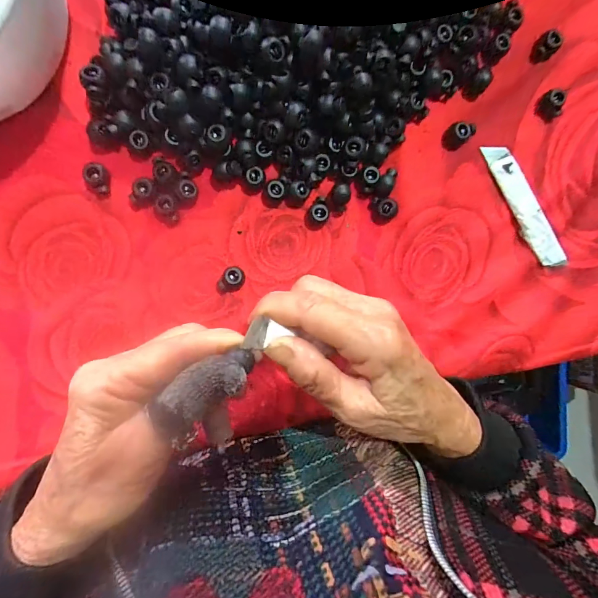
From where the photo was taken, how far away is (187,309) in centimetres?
25.1

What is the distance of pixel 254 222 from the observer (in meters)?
0.257

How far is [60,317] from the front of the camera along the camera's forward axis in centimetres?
24.2

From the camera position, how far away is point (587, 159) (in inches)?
10.38

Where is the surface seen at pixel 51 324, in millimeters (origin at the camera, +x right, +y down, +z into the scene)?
(-167, 17, 242)

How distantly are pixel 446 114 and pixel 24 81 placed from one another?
27.0 cm

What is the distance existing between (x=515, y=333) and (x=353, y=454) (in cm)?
15.5

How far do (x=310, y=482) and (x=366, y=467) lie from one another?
0.123ft

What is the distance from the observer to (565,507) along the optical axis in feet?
0.781

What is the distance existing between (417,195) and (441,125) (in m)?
0.052

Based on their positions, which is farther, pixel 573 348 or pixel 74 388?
pixel 573 348

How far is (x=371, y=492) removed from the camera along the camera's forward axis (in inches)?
7.78

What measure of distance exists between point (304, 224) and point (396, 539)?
19.7cm

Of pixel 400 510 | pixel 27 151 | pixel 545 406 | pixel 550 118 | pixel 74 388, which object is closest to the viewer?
pixel 74 388

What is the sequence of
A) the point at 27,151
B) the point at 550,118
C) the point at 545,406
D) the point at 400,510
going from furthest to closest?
the point at 545,406, the point at 550,118, the point at 27,151, the point at 400,510

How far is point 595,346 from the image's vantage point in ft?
0.928

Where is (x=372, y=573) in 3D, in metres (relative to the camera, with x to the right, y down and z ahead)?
(0.030, 0.114, 0.148)

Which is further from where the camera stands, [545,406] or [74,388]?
[545,406]

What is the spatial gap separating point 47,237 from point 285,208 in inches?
6.37

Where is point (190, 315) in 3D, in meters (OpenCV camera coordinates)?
(-0.076, 0.011, 0.251)

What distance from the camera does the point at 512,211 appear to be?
0.871 feet

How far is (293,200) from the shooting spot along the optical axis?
25.8cm

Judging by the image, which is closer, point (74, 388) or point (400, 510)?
point (74, 388)
